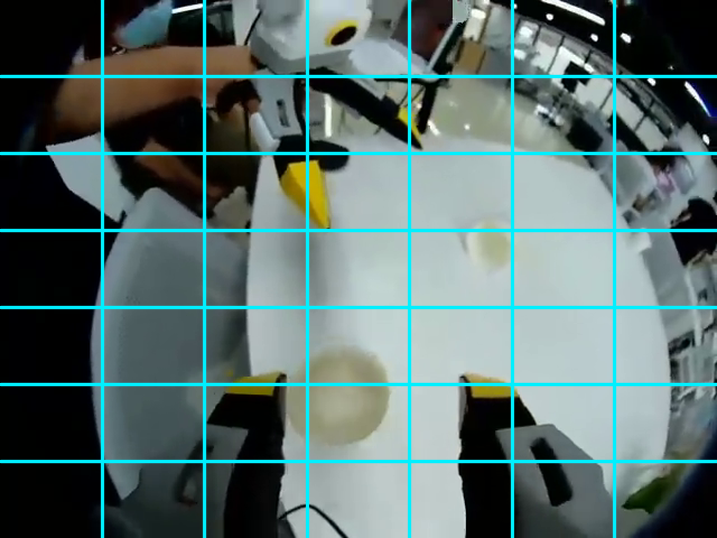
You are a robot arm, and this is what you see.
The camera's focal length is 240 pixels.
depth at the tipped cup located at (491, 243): 31.3 centimeters.
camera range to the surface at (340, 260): 31.6 centimeters.
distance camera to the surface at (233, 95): 13.6 centimeters.
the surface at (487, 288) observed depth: 31.5 centimeters.
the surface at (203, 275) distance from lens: 25.3 centimeters.
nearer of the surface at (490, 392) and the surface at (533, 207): The surface at (490, 392).
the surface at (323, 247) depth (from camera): 32.2 centimeters.
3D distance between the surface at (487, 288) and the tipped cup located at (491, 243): 6.6 centimeters.
